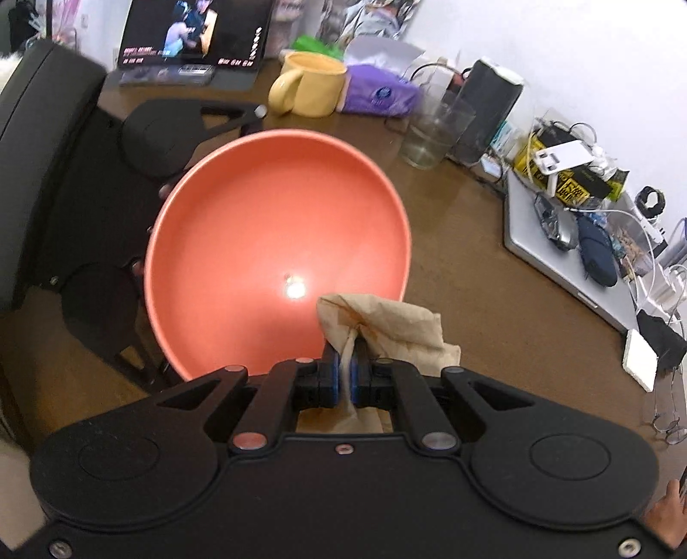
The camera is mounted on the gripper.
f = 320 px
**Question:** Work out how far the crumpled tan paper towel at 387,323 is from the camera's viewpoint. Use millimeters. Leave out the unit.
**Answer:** 145

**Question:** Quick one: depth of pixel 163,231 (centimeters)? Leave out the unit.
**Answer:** 13.7

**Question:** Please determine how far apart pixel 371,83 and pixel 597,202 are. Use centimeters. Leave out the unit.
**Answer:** 50.5

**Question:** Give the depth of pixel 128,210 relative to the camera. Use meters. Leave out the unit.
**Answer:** 0.131

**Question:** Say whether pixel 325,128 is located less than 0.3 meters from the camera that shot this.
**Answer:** No

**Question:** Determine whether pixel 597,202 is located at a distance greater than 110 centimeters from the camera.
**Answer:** No

